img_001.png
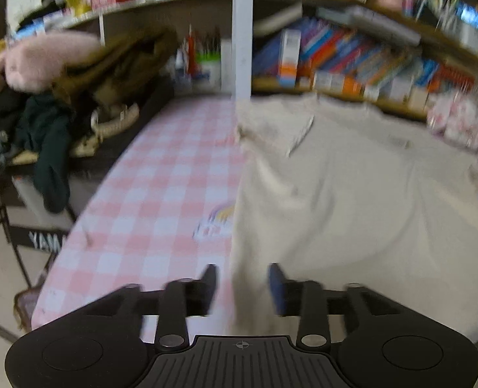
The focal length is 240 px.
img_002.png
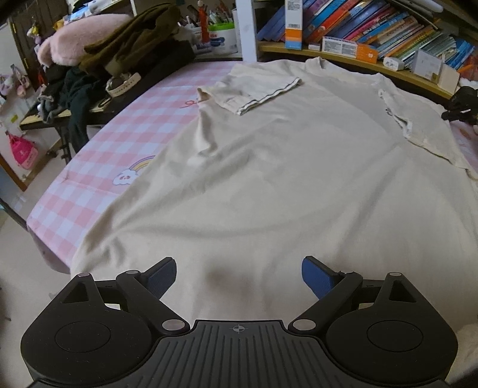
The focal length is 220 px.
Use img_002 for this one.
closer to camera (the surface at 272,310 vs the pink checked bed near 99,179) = the surface at 272,310
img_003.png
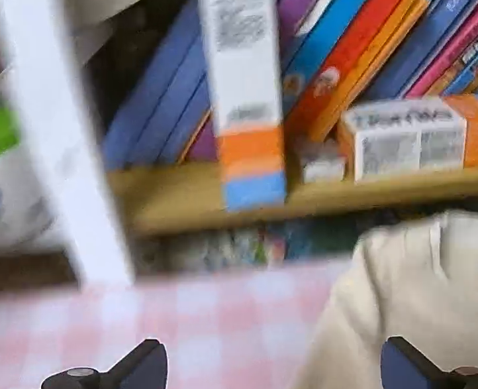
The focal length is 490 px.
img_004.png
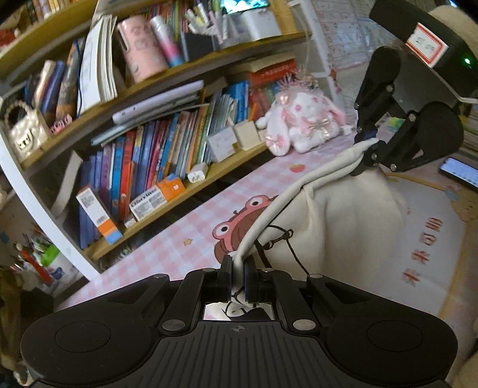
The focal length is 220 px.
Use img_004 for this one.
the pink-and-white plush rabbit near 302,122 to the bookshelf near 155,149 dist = 37.8 centimetres
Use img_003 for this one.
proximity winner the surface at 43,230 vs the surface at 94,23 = the surface at 94,23
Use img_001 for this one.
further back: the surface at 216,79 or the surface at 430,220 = the surface at 216,79
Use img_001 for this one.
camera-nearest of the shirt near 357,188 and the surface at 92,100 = the shirt near 357,188
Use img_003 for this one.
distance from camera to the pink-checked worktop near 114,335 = 29.6 centimetres
